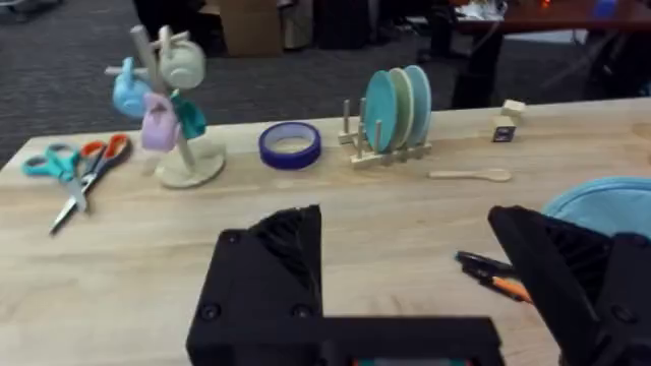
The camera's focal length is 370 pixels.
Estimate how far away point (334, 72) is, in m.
2.79
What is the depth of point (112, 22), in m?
3.93
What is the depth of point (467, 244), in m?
0.44
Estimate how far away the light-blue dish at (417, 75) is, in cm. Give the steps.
Actual span ≈ 10.5 cm
Opposite edges: (417, 66), (420, 141)
Span in the image = √((420 − 417)² + (141 − 66)²) = 75 px
Depth = focal length × actual span / span in the image = 370 × 10.5 / 75 = 51.8 cm
